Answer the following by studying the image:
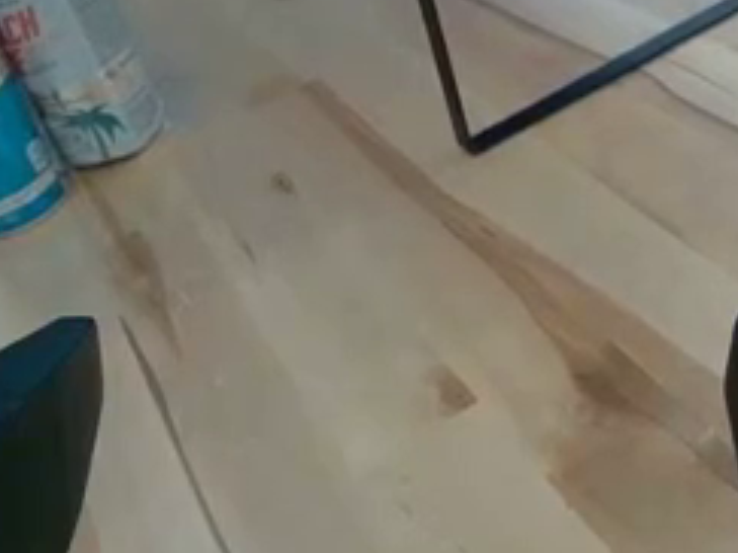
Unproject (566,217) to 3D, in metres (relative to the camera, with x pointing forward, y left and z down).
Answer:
(0.355, -0.070, -0.022)

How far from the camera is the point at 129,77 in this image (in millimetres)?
459

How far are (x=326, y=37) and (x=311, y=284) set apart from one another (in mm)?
190

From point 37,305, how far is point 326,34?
209 millimetres

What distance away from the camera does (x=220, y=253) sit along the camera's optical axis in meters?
0.40

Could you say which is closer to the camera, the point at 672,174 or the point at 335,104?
the point at 672,174

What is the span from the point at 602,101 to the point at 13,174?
261 millimetres

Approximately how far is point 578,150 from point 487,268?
0.07m

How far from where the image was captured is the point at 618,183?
0.36 m

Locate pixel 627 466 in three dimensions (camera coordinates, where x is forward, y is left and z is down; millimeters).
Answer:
(275, -70, 51)

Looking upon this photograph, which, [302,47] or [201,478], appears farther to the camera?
[302,47]

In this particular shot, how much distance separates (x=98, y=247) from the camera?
421 millimetres

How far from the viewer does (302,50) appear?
50.3 cm

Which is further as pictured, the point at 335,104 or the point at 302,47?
the point at 302,47

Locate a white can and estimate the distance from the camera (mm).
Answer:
(68, 22), 429 mm

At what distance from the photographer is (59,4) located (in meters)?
0.42

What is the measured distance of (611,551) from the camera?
25.8 centimetres

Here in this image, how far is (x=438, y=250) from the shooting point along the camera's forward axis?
0.36 meters
